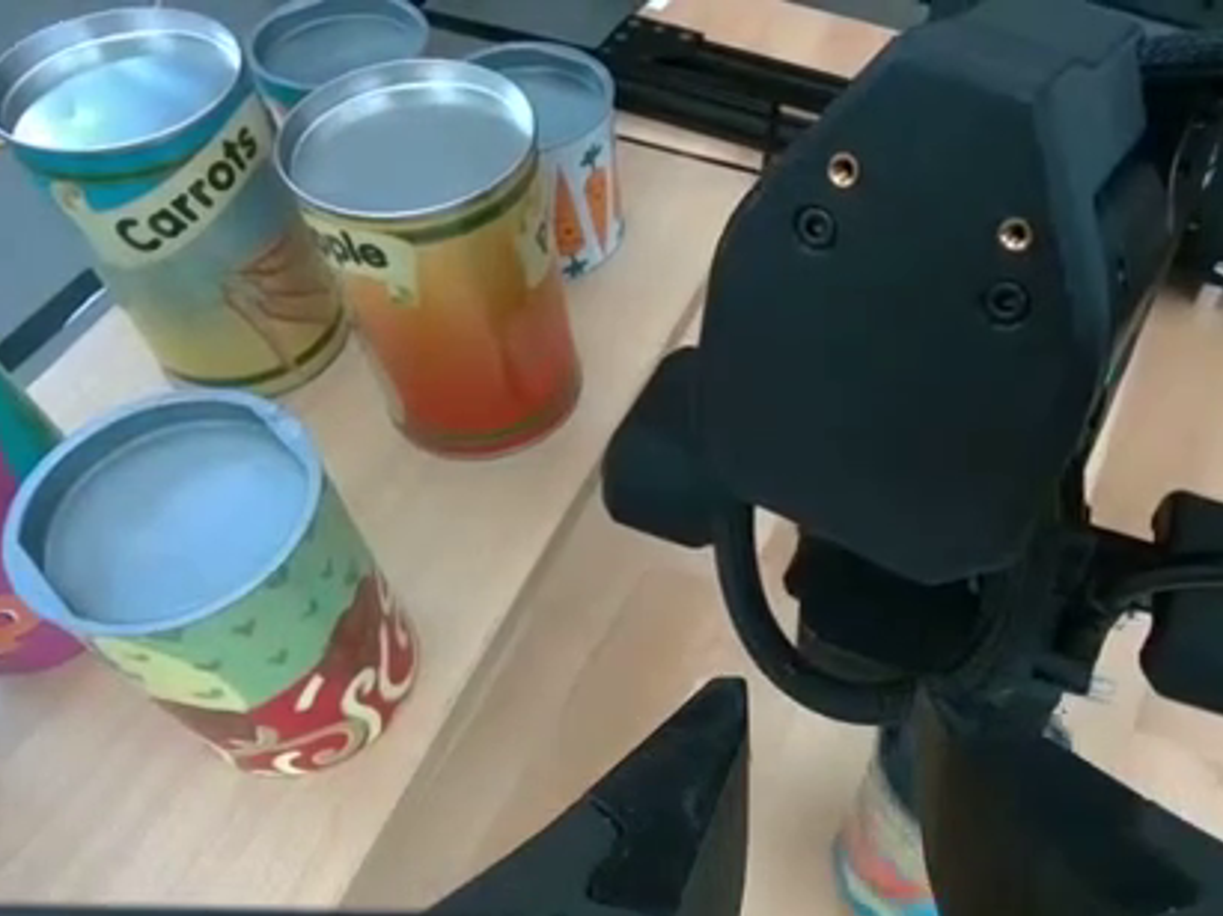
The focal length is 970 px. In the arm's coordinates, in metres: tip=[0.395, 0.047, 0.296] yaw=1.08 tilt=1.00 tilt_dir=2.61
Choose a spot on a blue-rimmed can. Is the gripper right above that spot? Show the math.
Blue-rimmed can: at (307, 43)
Spot straight below the gripper: below the image
Error right in the image ≈ -0.167 m
Error up in the image ≈ 0.318 m
Image right, in the arm's axes = (cos(yaw), sin(yaw)) = (cos(1.08), sin(1.08)) = (0.471, 0.882)
Image up, in the arm's axes = (-sin(yaw), cos(yaw)) = (-0.882, 0.471)
Move = error right × image right + error up × image up = -0.167 × (0.471, 0.882) + 0.318 × (-0.882, 0.471) = (-0.359, 0.002) m
New position = tip + move = (0.395, 0.047) + (-0.359, 0.002) = (0.036, 0.049) m
Length of the move = √((-0.359)² + 0.002²) = 0.359 m
Lined up (within 0.02 m)? 0.359 ≥ 0.02, so no
